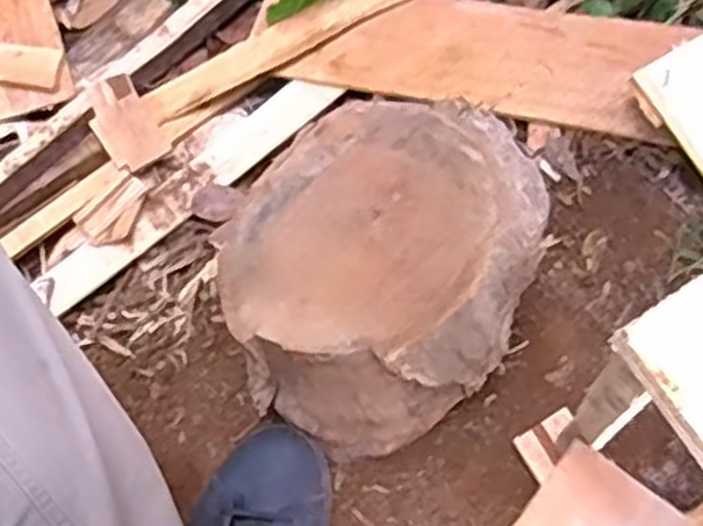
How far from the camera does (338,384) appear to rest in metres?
0.576

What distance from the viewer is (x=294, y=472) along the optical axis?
2.008 feet

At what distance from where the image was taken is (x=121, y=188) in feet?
2.846

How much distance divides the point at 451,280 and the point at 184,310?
34.8cm

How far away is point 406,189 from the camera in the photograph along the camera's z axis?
0.565 metres

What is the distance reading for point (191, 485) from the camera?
660 millimetres

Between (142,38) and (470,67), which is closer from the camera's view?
(470,67)

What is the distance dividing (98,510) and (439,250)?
9.93 inches

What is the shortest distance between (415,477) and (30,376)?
30.7 centimetres

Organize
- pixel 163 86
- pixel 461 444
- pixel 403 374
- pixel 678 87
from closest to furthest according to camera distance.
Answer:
1. pixel 403 374
2. pixel 461 444
3. pixel 678 87
4. pixel 163 86

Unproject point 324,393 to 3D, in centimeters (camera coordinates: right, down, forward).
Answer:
(-1.8, 8.9, 58.6)

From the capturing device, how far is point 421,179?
56.6 cm

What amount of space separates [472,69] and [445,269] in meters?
0.341

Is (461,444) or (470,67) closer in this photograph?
(461,444)

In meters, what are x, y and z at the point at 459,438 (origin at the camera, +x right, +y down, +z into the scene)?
(0.082, 0.133, 0.646)

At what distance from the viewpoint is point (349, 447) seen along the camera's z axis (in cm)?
63.5

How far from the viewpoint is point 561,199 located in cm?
74.5

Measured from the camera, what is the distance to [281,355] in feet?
1.842

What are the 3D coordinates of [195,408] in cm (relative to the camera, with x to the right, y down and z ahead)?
(-12.9, 12.0, 70.7)

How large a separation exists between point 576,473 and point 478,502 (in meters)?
0.123

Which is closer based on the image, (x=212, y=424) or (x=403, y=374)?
(x=403, y=374)

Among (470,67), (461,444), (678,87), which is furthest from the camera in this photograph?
(470,67)

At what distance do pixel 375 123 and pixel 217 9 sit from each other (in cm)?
44.8
